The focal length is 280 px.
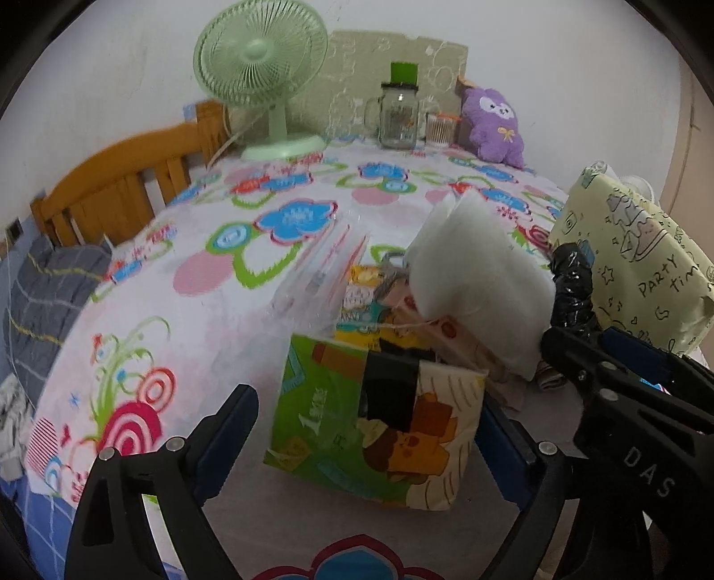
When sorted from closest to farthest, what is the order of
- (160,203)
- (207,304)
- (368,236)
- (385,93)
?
(207,304) → (368,236) → (385,93) → (160,203)

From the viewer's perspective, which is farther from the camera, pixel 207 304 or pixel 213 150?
pixel 213 150

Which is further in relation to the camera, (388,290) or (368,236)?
(368,236)

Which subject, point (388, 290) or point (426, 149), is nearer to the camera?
point (388, 290)

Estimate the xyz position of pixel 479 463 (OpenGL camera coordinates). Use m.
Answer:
(0.055, -0.069, -0.103)

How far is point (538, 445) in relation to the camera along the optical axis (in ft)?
0.215

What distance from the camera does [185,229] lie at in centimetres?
24.9

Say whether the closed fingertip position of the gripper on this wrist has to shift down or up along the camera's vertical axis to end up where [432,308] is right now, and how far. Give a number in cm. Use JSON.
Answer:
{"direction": "up", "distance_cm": 3.6}

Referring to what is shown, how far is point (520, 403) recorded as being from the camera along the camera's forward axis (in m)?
0.120

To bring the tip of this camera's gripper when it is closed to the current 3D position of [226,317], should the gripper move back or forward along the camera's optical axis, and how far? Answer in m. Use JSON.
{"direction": "forward", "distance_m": 0.032}

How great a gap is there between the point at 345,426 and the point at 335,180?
32.1cm

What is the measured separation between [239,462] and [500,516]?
12.0 cm

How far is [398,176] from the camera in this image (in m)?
0.344

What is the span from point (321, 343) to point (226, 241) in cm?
18.8

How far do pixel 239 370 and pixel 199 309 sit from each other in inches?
2.55

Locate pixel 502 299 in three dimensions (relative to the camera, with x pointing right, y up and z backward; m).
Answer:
(0.062, 0.005, -0.109)

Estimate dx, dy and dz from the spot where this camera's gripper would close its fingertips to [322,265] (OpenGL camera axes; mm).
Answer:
(-24, 65, -44)

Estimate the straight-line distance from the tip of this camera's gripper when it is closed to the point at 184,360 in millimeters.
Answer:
105

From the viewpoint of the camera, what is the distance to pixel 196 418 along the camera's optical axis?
11.4 cm

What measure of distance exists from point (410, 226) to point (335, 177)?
0.160m

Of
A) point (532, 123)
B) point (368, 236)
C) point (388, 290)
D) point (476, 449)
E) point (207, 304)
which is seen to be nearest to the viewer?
point (476, 449)

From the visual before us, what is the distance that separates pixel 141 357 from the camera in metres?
0.136

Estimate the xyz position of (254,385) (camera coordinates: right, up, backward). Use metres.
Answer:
(-0.054, -0.038, -0.130)

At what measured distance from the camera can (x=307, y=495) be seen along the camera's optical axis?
0.094 m

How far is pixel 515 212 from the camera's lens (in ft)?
0.941

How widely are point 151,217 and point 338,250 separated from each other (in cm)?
77.3

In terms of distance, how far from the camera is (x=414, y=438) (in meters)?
0.081
